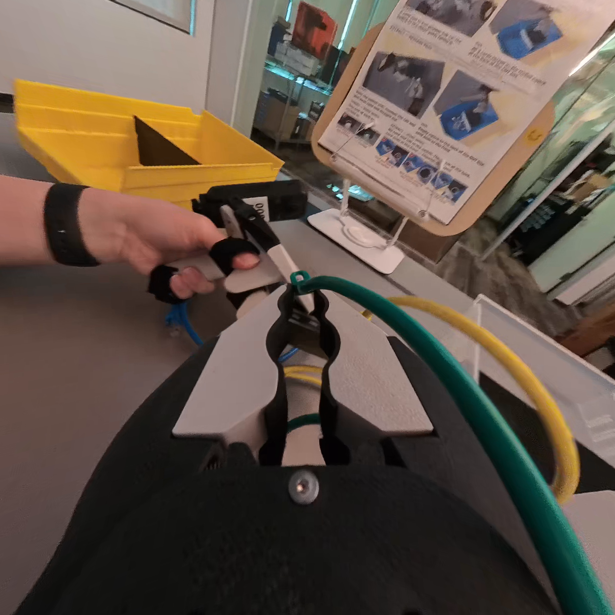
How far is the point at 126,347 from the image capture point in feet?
0.802

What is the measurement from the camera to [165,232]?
0.220m

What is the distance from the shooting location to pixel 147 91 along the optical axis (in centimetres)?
248.7

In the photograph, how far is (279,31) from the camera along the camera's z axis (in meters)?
2.789

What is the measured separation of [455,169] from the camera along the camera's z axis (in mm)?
428

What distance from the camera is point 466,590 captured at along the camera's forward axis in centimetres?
3.9

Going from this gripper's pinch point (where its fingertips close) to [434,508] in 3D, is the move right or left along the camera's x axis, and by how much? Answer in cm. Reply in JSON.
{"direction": "right", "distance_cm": 2.5}

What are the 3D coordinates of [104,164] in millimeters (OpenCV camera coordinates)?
(-331, -233, 420)

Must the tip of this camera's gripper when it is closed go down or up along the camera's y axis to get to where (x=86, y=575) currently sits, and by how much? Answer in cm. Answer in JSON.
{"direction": "down", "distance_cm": 5.3}

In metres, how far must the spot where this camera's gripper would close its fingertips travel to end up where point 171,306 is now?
0.208

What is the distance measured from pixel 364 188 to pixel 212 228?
352 millimetres

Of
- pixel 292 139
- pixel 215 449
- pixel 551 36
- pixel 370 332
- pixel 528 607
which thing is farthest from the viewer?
pixel 292 139

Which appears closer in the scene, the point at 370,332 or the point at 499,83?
the point at 370,332

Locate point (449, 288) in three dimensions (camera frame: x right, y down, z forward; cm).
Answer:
(34.2, -4.5, 62.2)

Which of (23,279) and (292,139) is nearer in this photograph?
(23,279)

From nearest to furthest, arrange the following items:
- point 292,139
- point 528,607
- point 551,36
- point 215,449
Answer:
point 528,607
point 215,449
point 551,36
point 292,139

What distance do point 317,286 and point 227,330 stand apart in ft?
0.143

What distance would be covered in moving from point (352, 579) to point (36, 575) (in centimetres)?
21.4

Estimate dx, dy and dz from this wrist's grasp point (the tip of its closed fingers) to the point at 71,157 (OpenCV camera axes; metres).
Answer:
(-0.349, -0.211, 0.229)

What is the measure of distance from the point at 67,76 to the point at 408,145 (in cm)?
299.0

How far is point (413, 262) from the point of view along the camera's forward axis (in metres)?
0.646

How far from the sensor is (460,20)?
397 mm

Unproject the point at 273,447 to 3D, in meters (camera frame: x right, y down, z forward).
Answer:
(-0.030, 0.124, 0.228)

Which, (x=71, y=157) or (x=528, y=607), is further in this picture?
(x=71, y=157)

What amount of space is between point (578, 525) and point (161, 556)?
1.437ft

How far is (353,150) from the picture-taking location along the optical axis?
47.3 centimetres

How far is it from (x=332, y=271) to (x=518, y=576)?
17.63 inches
